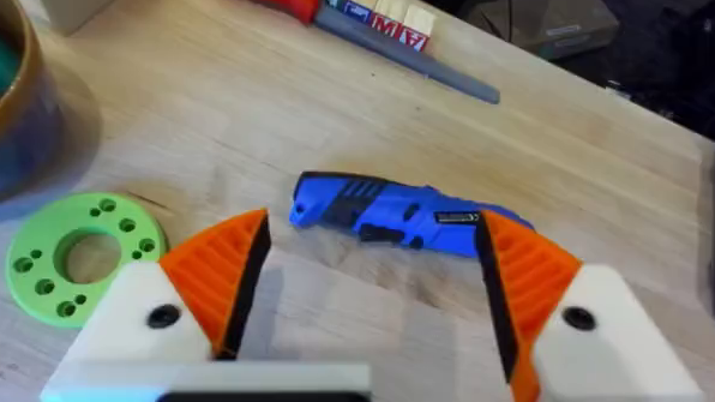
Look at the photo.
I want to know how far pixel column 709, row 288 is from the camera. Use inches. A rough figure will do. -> 17 inches.
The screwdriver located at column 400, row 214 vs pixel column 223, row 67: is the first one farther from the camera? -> Nope.
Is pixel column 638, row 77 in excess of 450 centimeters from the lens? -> Nope.
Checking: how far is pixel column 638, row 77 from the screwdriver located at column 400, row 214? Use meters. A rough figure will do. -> 2.21 meters.
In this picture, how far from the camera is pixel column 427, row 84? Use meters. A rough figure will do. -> 0.44 meters.
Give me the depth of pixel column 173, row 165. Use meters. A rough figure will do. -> 0.34 meters.
